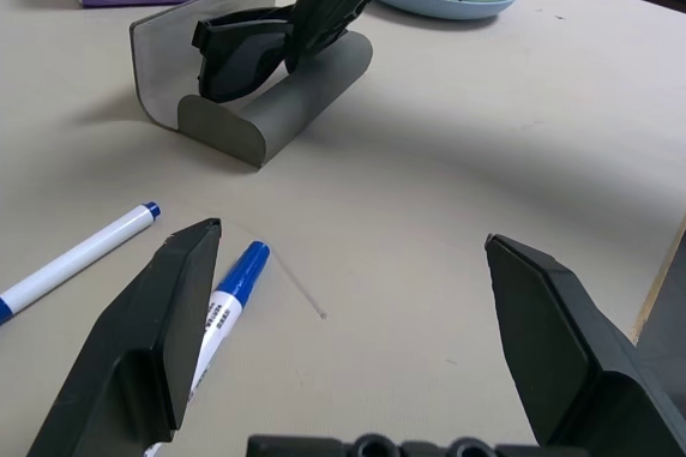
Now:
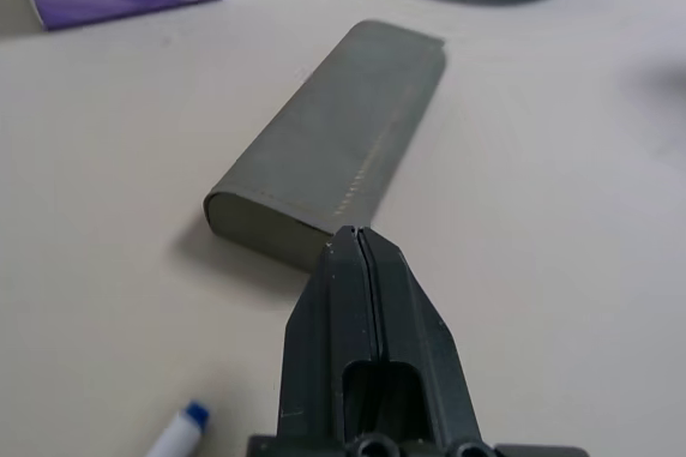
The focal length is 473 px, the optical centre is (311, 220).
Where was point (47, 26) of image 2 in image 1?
[84, 5]
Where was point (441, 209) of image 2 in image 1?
[350, 141]
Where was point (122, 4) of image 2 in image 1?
out of view
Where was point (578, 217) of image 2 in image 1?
[452, 159]
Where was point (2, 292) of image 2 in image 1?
[30, 147]
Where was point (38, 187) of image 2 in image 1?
[63, 96]
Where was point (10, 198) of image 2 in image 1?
[42, 99]
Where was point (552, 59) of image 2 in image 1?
[469, 67]
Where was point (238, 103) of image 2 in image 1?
hidden
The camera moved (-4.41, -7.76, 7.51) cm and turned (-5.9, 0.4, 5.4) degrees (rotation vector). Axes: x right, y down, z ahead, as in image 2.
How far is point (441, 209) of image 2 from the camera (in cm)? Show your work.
Same point in image 1: (350, 141)
Lens distortion: small
Corrected for the turn = (350, 141) rotated by (5.9, -0.4, -5.4) degrees = (337, 87)
Parallax in y = 87 - 209 = -122 px
Pixels from centre = 87 - 220 = -133 px
Depth = (focal length * move down - pixels from centre * move ahead) / parallax = (473 * (-7.76) - (-133) * 7.51) / (-122) = (-3670.48 - (-998.83)) / (-122) = -2671.65 / (-122) = 21.9 cm
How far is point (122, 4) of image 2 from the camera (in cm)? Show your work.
Same point in image 1: out of view, so can't triangulate
Estimated depth ~ 29.6 cm
